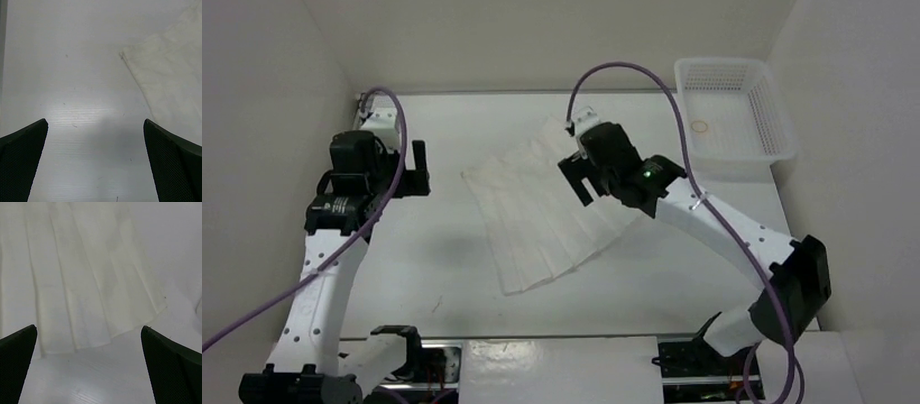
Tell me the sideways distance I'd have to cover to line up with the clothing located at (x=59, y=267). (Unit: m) Best guess: 0.061 metres to the left.
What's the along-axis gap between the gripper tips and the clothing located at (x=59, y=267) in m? Approximately 0.184 metres.
